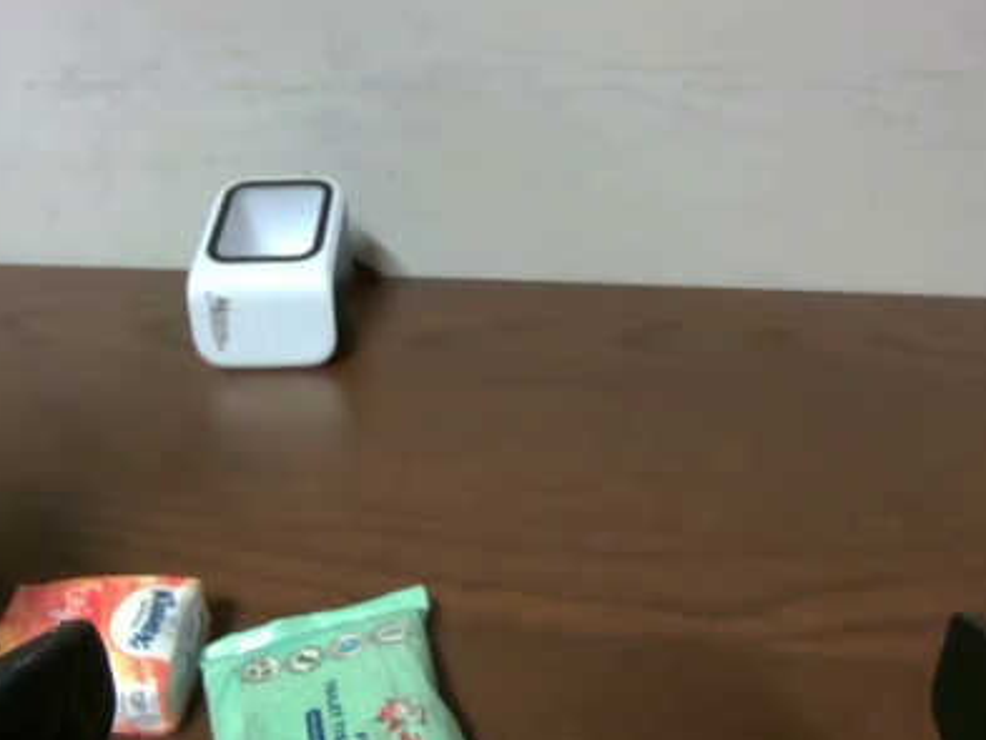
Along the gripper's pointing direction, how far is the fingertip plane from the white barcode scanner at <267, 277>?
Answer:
Approximately 39.0 centimeters.
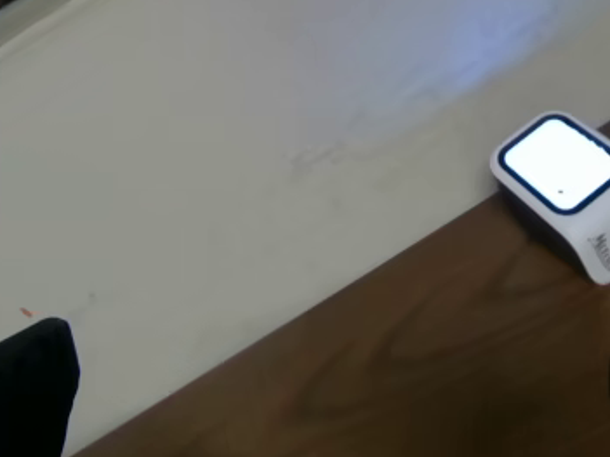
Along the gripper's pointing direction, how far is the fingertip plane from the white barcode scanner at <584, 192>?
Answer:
Approximately 30.5 centimeters.
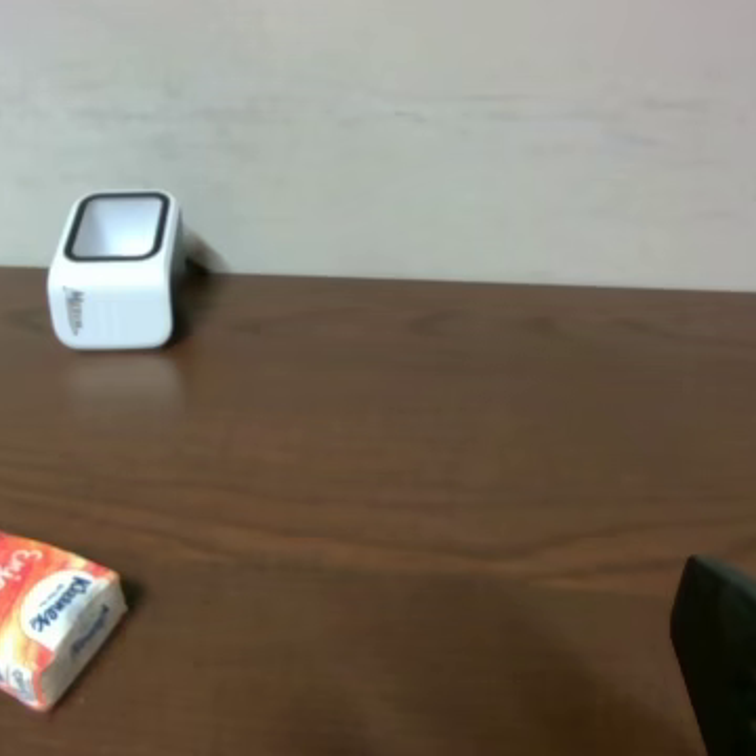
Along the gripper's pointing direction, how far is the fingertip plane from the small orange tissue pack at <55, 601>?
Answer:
Approximately 13.8 centimeters.
